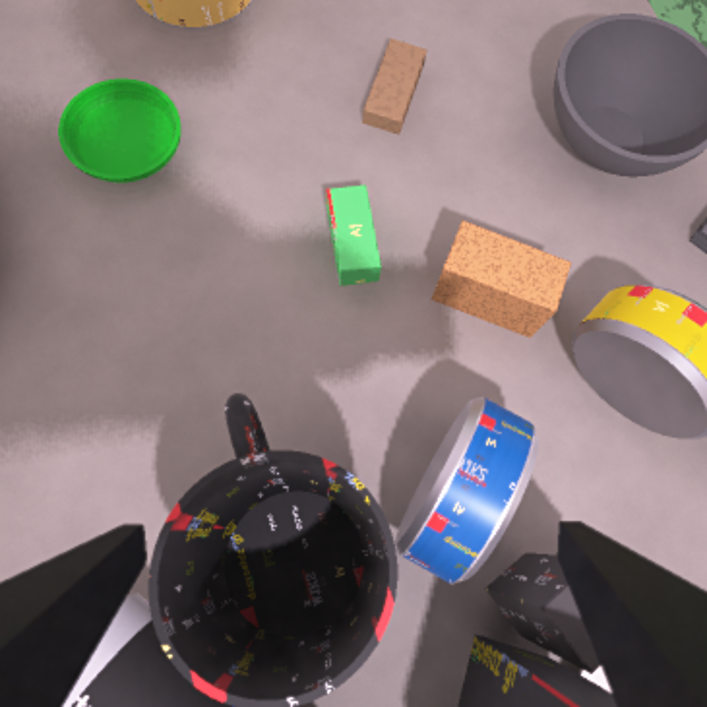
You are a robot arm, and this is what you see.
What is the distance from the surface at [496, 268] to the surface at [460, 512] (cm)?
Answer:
13.5
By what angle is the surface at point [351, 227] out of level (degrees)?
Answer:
0
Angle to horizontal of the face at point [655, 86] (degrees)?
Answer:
55
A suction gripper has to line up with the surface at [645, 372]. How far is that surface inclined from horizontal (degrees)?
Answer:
90
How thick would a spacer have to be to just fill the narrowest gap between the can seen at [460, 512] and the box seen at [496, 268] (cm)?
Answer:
5.9
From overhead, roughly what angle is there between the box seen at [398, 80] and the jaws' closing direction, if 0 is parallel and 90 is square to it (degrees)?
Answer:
73
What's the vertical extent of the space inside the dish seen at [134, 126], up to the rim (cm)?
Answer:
1.0
